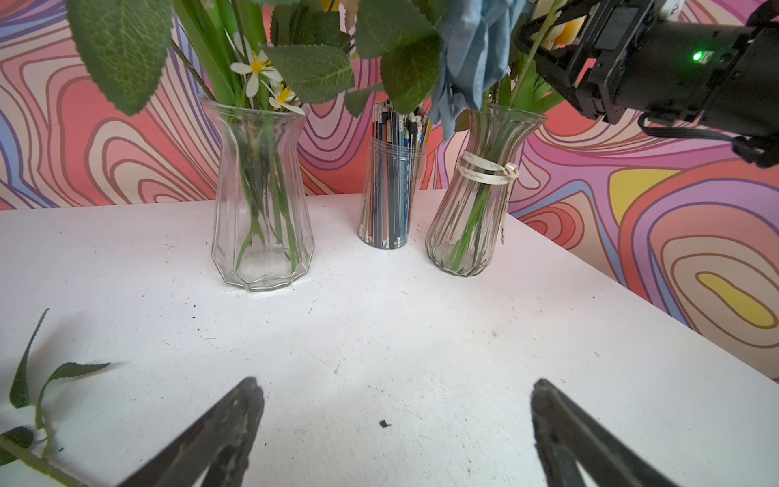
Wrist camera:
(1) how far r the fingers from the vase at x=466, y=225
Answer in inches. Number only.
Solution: 11.9
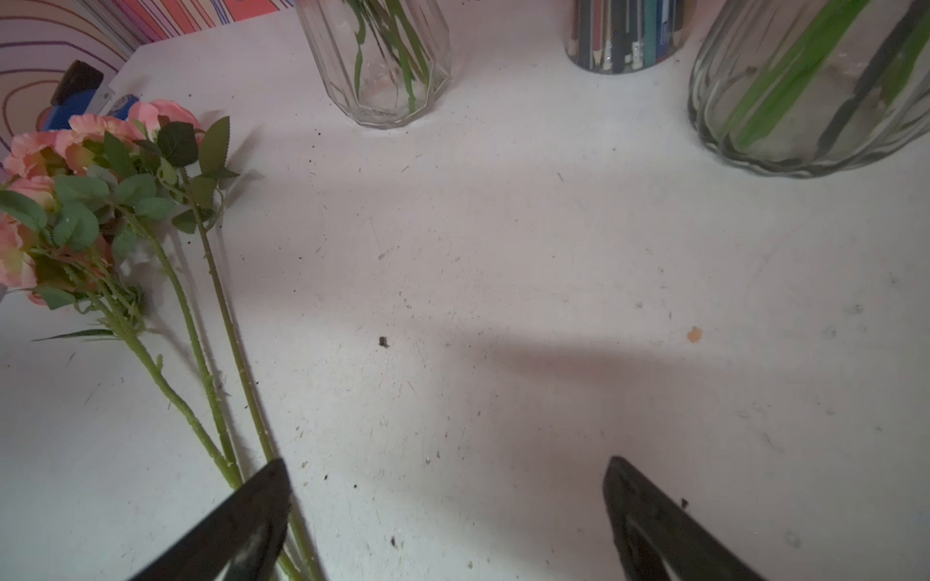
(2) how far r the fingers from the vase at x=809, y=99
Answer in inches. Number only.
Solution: 8.4
